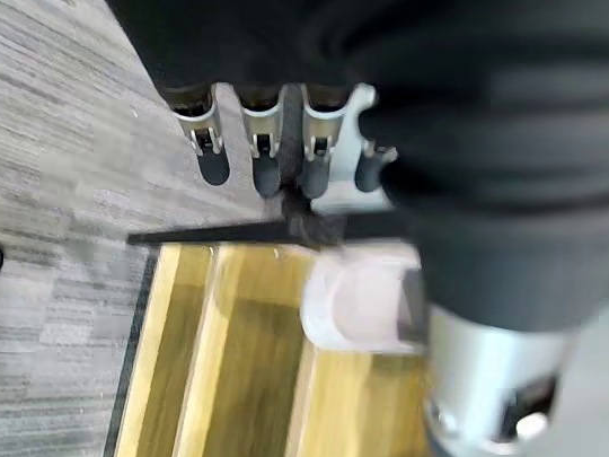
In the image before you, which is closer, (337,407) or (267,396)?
(337,407)

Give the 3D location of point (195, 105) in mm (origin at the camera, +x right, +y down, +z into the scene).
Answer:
(-36, -41, 123)

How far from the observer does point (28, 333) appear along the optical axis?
0.543m

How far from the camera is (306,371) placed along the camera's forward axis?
0.302 metres

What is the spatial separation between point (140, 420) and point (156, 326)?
0.143 m

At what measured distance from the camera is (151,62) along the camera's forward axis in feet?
0.279

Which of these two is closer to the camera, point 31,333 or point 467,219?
point 467,219

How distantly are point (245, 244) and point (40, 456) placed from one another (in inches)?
20.16

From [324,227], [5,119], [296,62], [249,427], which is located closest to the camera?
[296,62]

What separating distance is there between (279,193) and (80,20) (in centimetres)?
46.8

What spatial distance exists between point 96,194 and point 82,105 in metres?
0.144

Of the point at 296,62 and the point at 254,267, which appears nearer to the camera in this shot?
the point at 296,62

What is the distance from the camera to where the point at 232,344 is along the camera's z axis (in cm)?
43.9

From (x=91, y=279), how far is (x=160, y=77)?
61.1 centimetres

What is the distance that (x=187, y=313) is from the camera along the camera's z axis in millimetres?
589

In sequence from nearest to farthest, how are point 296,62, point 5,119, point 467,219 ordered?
point 467,219 < point 296,62 < point 5,119

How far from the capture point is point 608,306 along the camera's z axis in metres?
0.325

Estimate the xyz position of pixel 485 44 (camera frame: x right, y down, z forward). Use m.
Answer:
(0.021, -0.021, 0.042)

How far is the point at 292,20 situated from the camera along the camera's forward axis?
2.48 inches

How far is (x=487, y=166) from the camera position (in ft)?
0.149

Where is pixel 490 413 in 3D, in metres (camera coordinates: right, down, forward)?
(0.034, 0.034, 0.062)

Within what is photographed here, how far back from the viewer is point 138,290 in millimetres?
647

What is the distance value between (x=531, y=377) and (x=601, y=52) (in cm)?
4.9
